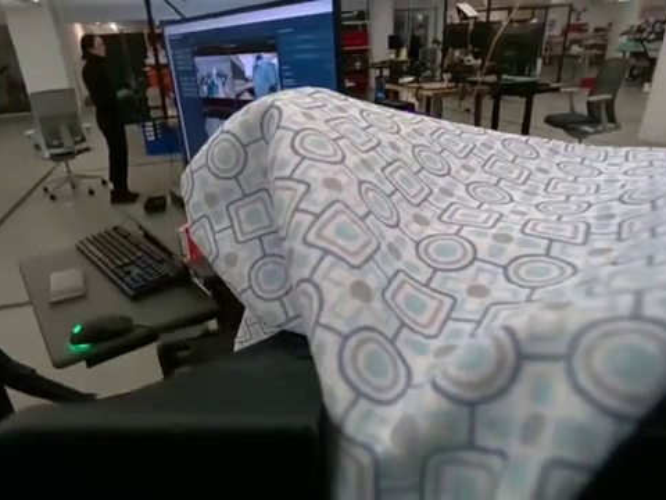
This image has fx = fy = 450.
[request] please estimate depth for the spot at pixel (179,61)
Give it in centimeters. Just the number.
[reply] 129.9
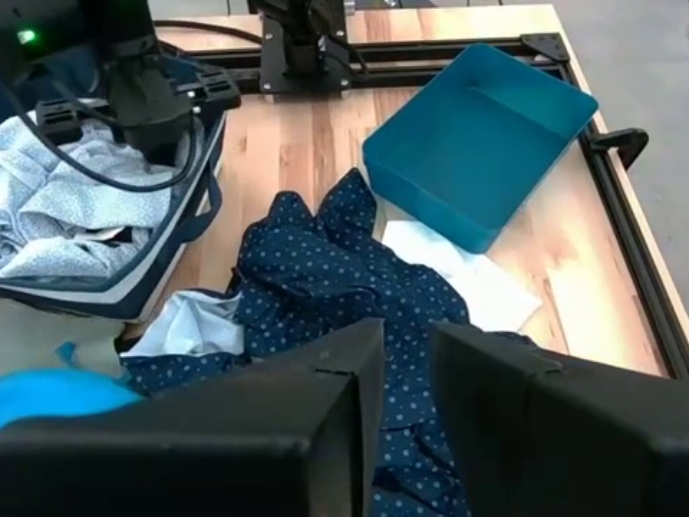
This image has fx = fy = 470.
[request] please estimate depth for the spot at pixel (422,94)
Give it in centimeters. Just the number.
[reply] 58.3
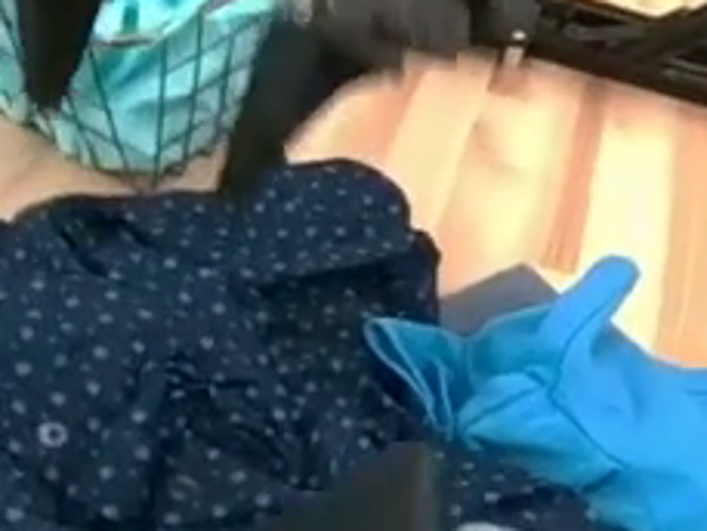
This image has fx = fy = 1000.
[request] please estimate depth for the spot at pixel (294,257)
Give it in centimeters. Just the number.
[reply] 51.1
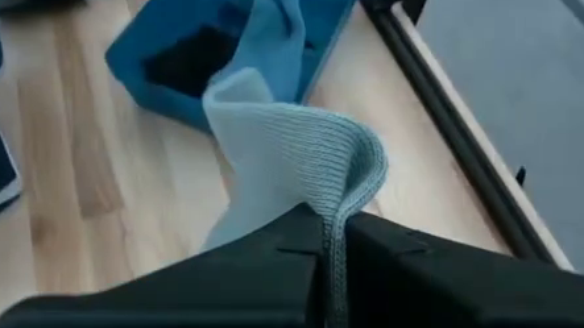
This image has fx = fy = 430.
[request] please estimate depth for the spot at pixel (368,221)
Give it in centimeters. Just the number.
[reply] 9.1
